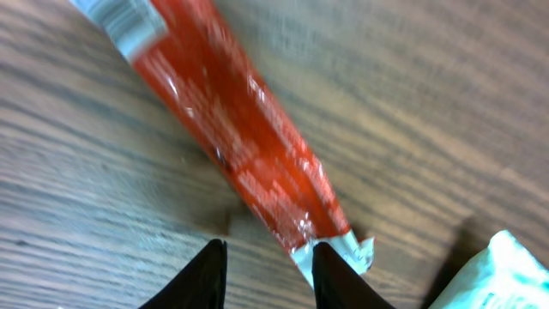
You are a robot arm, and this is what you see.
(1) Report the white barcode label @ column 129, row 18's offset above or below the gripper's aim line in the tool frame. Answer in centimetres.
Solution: up 7 cm
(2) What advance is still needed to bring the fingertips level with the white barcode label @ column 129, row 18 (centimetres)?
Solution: 1 cm
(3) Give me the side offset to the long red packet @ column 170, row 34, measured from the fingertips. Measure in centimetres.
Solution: left 3 cm
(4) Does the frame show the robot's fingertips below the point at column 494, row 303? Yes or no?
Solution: no
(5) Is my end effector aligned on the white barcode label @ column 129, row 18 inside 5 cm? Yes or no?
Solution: no
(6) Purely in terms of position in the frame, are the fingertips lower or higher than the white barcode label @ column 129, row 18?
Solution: lower
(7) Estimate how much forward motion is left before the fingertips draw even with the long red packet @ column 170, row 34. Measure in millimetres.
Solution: 14 mm
